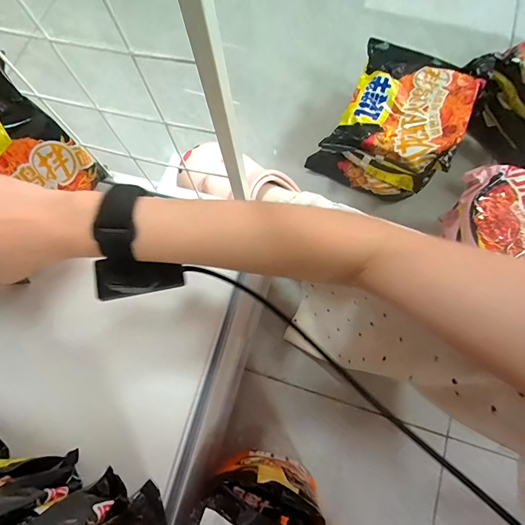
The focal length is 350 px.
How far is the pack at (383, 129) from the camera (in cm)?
47.9
